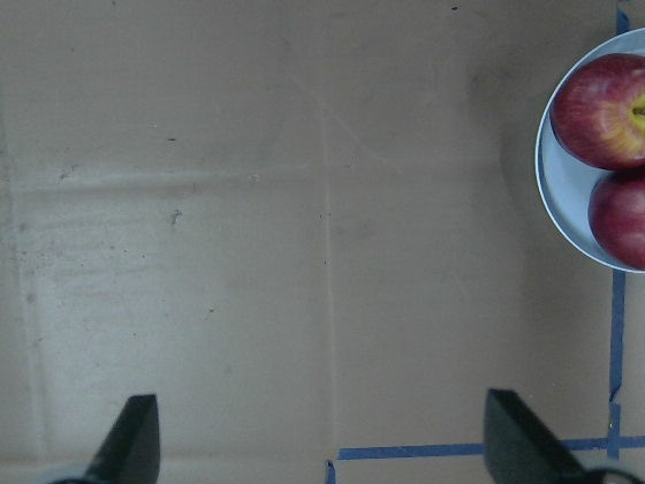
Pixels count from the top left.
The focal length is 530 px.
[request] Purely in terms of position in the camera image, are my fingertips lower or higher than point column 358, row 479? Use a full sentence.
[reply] The fingertips are higher in the camera image.
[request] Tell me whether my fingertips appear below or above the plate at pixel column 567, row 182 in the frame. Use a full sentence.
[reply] The fingertips appear below the plate at pixel column 567, row 182 in the frame.
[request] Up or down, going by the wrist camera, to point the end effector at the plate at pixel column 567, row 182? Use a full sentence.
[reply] In image space, the end effector points at the plate after moving up.
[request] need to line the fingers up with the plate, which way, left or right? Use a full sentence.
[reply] Relative to my fingers, the plate is on my right.
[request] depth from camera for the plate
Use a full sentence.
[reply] The plate is at a depth of 0.405 metres.
